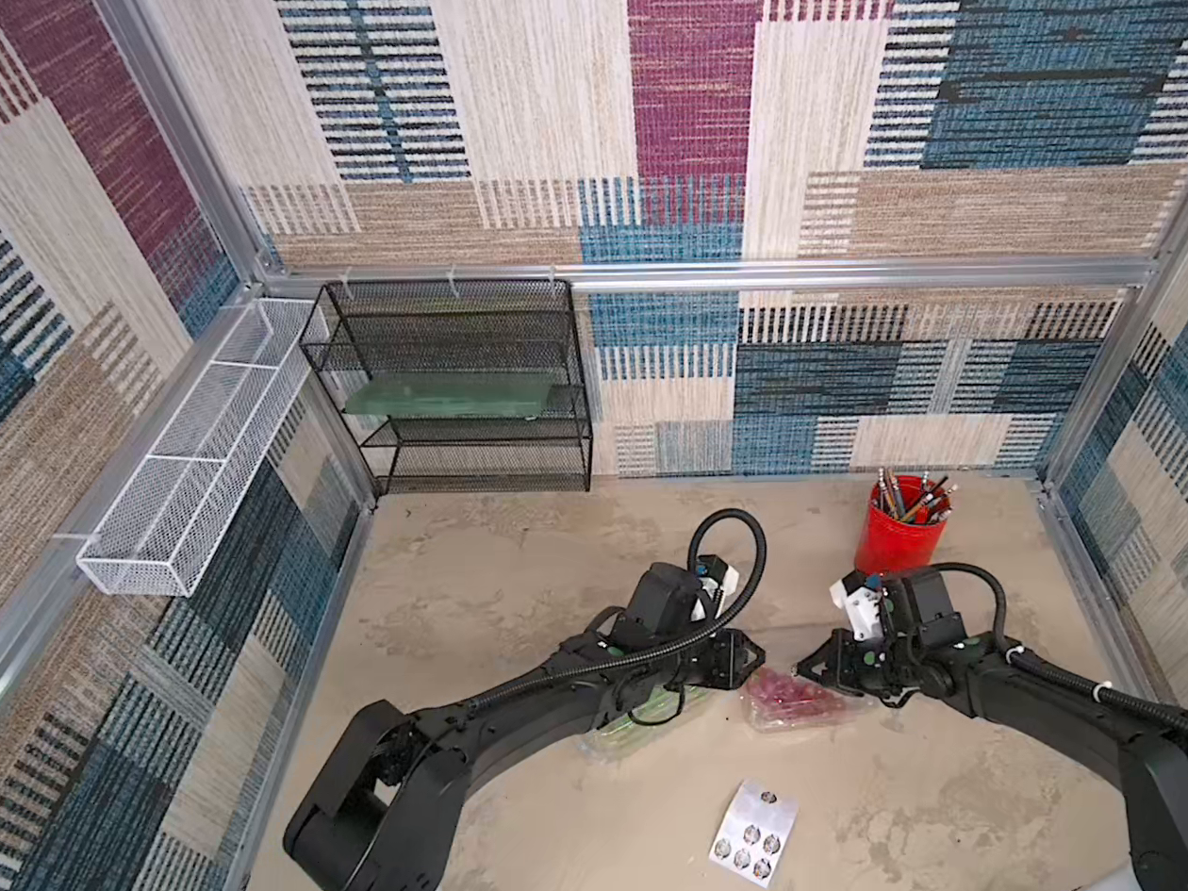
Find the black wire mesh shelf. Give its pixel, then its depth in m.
(473, 388), 1.003 m
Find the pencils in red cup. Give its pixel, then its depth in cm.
(932, 504), 98.5 cm
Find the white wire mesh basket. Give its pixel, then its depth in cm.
(152, 547), 70.4 cm
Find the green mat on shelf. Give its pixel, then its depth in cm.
(393, 395), 99.3 cm
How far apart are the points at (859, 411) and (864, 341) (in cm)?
13.1
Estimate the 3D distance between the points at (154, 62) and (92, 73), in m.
0.065
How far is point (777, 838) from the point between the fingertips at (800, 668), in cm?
20.2
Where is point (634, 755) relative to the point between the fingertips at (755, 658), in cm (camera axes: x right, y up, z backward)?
-15.1, -13.4, -5.6
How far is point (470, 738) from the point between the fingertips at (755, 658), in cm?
43.5
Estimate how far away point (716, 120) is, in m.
0.821
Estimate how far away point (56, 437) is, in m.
0.652
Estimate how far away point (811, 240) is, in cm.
94.9
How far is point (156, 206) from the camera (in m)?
0.784
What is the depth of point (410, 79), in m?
0.781
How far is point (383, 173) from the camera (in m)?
0.858
